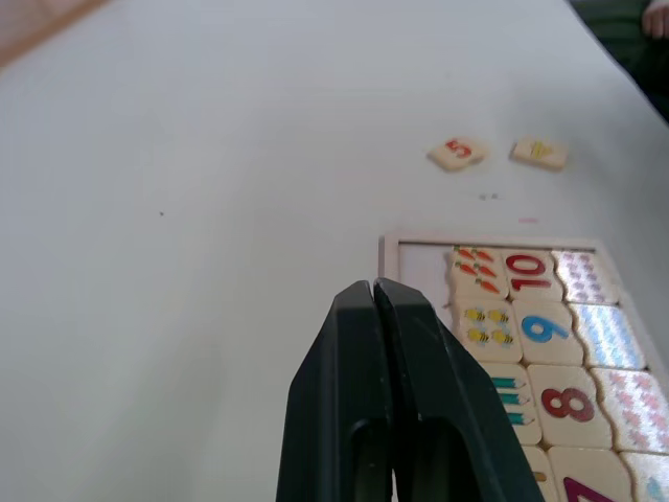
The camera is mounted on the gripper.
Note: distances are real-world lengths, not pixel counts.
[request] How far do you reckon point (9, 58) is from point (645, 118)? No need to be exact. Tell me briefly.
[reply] Approximately 61 cm.
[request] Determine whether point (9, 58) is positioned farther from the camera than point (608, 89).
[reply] Yes.
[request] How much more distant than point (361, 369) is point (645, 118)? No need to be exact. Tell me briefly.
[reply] Just about 27 cm.
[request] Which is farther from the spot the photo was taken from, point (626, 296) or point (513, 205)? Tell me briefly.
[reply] Point (513, 205), I'd say.
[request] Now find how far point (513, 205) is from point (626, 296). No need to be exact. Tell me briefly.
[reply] Approximately 8 cm.
